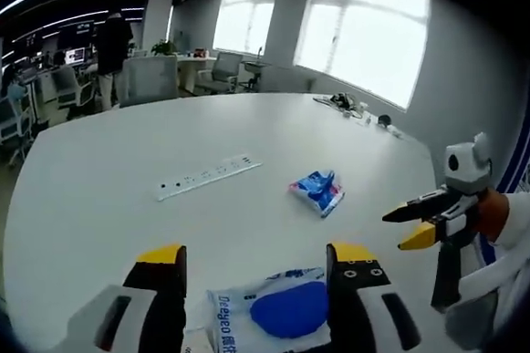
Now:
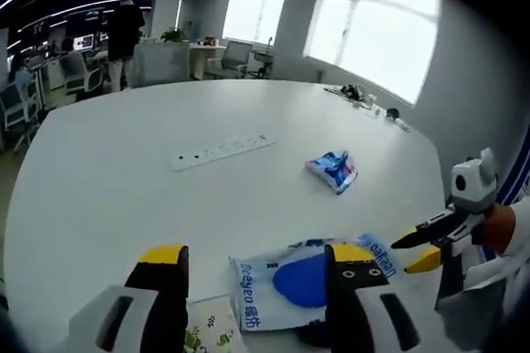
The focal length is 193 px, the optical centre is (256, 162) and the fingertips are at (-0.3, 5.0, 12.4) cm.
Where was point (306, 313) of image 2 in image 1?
[282, 343]
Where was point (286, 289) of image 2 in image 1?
[264, 320]
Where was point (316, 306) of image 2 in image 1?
[291, 337]
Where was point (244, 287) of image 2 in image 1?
[221, 319]
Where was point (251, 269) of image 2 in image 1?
[229, 301]
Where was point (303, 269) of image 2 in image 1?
[281, 300]
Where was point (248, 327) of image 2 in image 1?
out of view
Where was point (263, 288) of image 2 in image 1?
[240, 320]
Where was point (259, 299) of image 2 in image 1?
[236, 330]
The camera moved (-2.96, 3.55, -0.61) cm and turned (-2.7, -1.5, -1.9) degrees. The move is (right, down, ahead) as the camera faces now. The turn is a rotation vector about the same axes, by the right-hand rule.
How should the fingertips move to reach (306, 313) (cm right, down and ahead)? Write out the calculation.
Same point in image 1: (282, 343)
Lens distortion: too large to triangulate
Depth by eye ~ 16.0 cm
Right of the camera ~ 5.5 cm
Down from the camera ~ 16.8 cm
Offset = (right, down, depth) - fingertips = (5.5, 16.8, 16.0) - (-0.3, 5.0, 12.4) = (5.8, 11.8, 3.6) cm
Is that point where the fingertips would close? no
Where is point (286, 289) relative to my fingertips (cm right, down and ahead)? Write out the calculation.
Same point in image 1: (264, 320)
Lens distortion: too large to triangulate
Depth by eye ~ 19.3 cm
Right of the camera ~ 3.6 cm
Down from the camera ~ 15.3 cm
Offset = (right, down, depth) - fingertips = (3.6, 15.3, 19.3) - (-0.3, 5.0, 12.4) = (3.9, 10.3, 6.9) cm
Is that point where the fingertips would close? no
